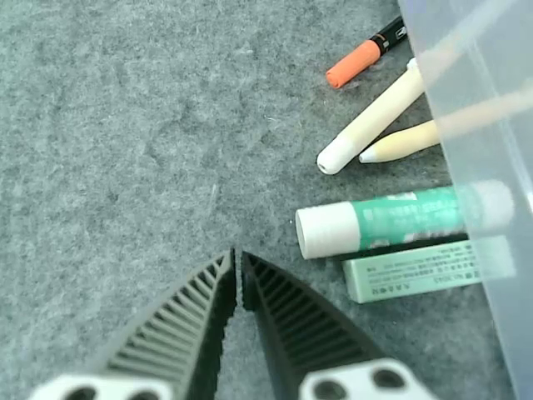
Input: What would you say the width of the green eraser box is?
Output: 1.5 cm
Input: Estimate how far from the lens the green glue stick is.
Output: 13.8 cm
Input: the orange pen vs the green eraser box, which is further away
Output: the orange pen
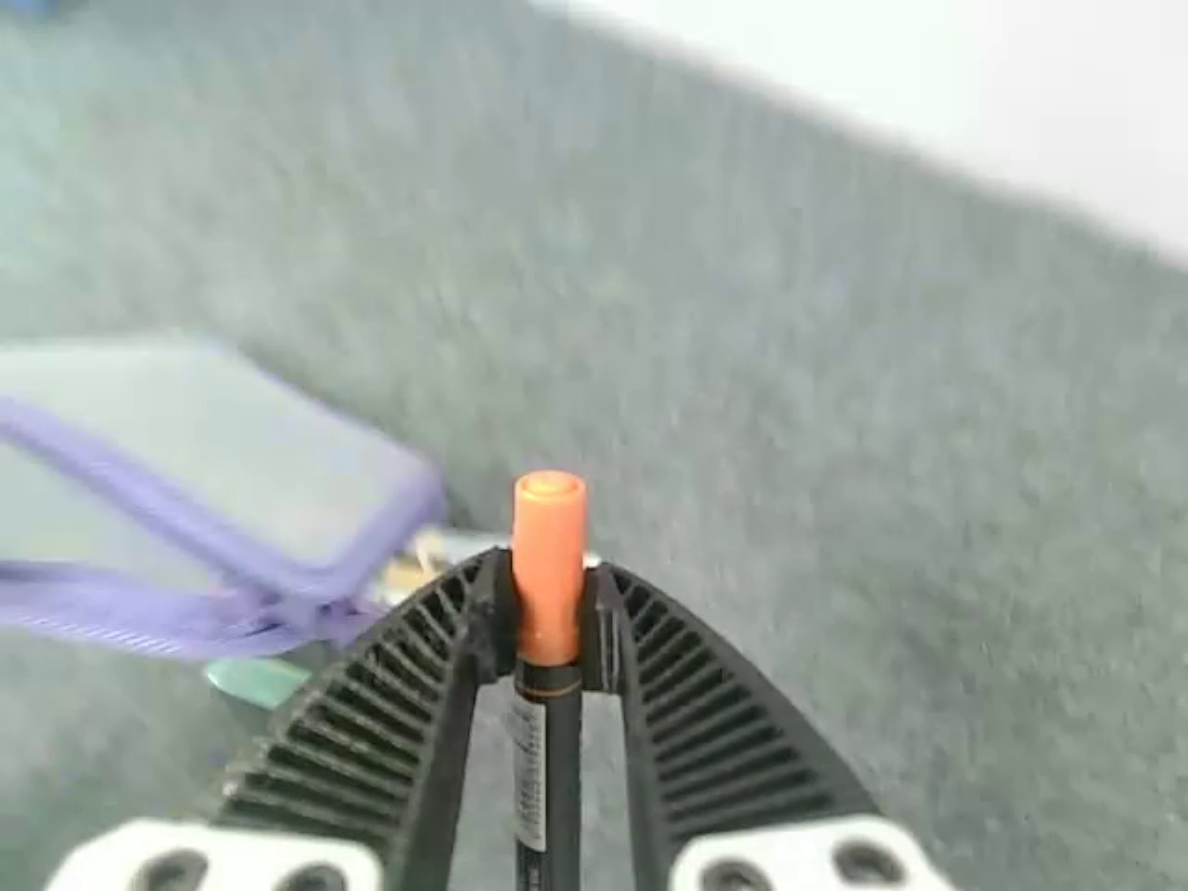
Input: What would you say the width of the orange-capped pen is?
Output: 1.1 cm
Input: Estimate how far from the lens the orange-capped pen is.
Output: 12.4 cm
